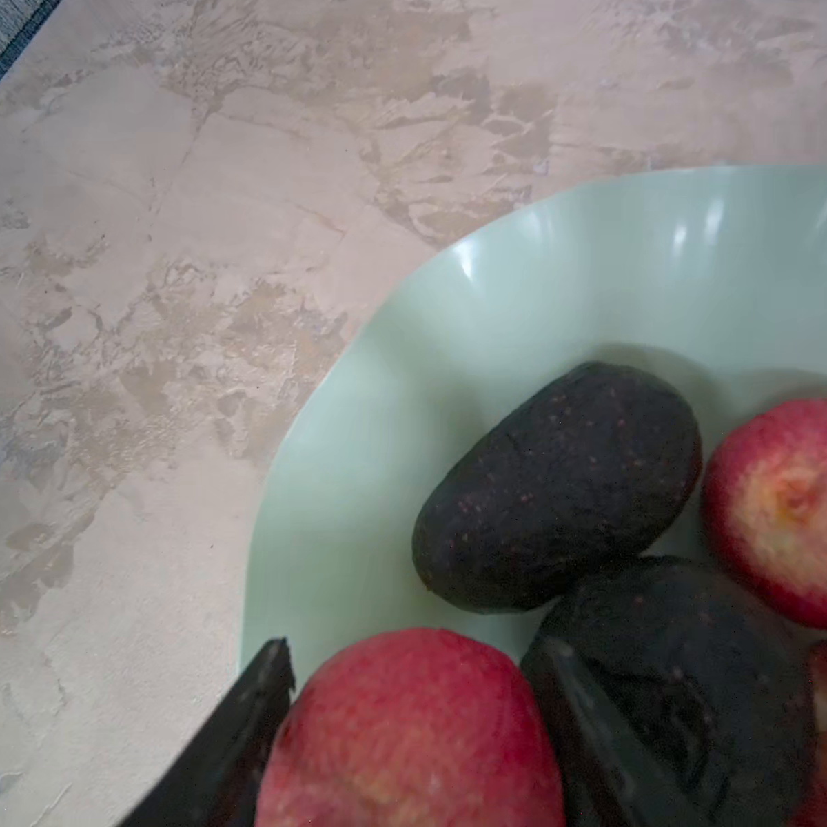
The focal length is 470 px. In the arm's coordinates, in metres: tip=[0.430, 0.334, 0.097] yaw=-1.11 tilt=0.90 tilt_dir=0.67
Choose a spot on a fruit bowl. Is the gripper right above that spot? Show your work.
Fruit bowl: pixel (692, 236)
Spot straight below the gripper: (410, 674)
Gap right in the image: about 0.078 m
Gap up in the image: about 0.103 m
Image right, in the arm's axes = (cos(yaw), sin(yaw)) = (cos(-1.11), sin(-1.11)) = (0.445, -0.896)
Image up, in the arm's axes = (-sin(yaw), cos(yaw)) = (0.896, 0.445)
Move = gap right * image right + gap up * image up = 0.078 * (0.445, -0.896) + 0.103 * (0.896, 0.445) = (0.127, -0.024) m
Target = tip + move = (0.430, 0.334) + (0.127, -0.024) = (0.557, 0.310) m
Length of the move = sqrt(0.127^2 + (-0.024)^2) = 0.129 m
Lined up (within 0.02 m)? 0.129 >= 0.02, so no
